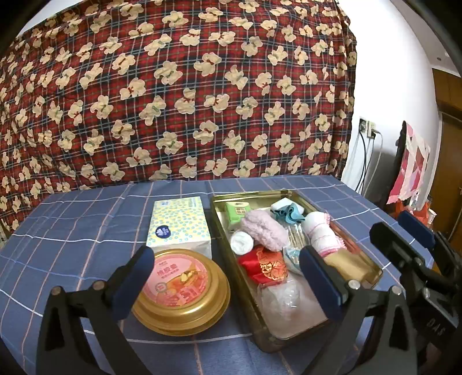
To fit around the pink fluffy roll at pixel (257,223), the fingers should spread 3.5cm.
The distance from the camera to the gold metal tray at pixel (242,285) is 18.0cm.
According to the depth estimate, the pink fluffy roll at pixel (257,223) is 22.0cm from the camera.
